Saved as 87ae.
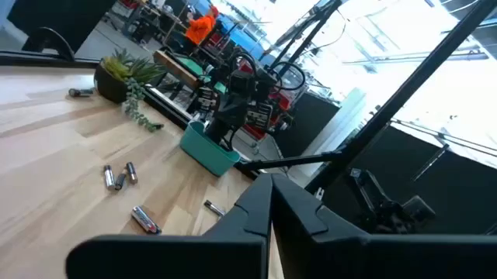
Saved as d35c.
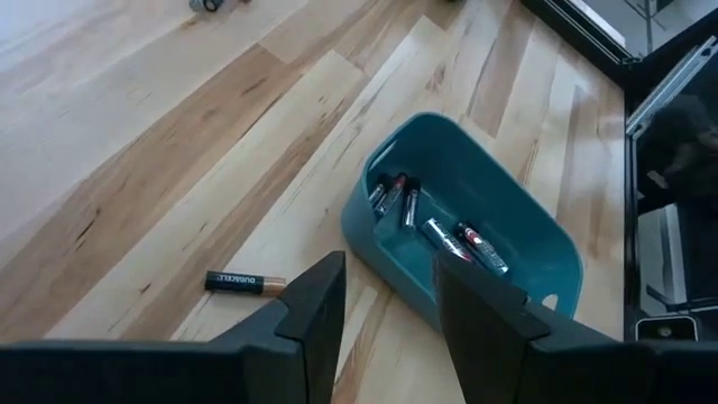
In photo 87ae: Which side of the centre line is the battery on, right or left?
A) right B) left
B

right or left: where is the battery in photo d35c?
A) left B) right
B

